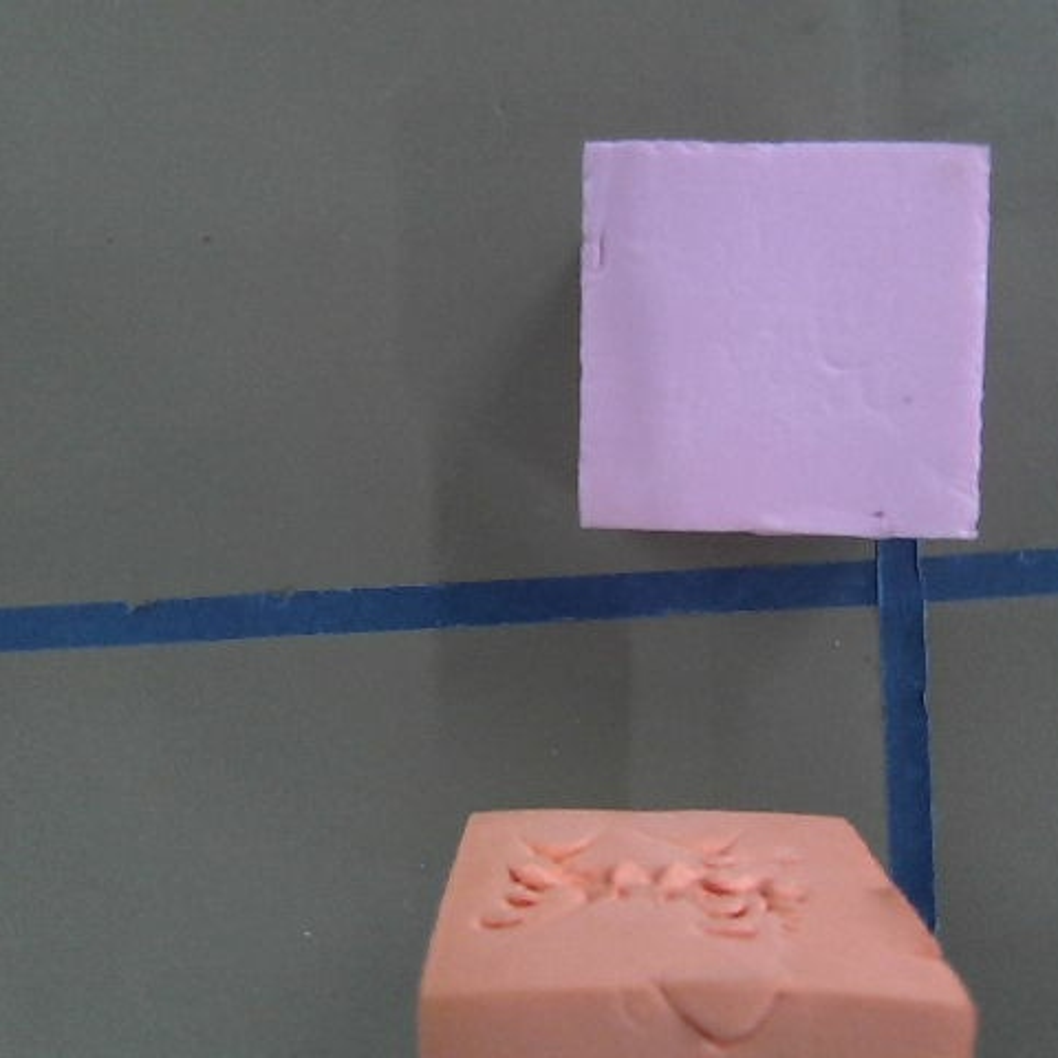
If this photo is mirrored horizontally, which side of the pink block @ (785, 292) will the orange block @ (600, 935) be on, right or left?
Right.

Reading this photo right to left, which comes first, the orange block @ (600, 935) or the pink block @ (785, 292)?
The pink block.

If your eyes travel down the frame, which of the orange block @ (600, 935) or the pink block @ (785, 292) is the final one they meet?
The orange block.

Plotting raw top-origin pixel (x, y) centers on a standard y-up chart, which point sits nearer the chart's bottom, the orange block @ (600, 935) or the pink block @ (785, 292)?
The pink block.

